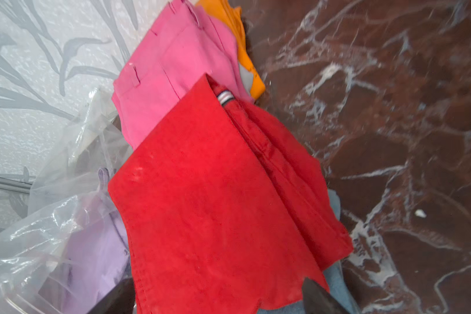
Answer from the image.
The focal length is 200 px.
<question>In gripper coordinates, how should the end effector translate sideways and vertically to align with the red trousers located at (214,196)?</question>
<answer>Left by 0.1 in; down by 1.2 in.</answer>
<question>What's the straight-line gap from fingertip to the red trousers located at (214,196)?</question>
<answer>5.1 in.</answer>
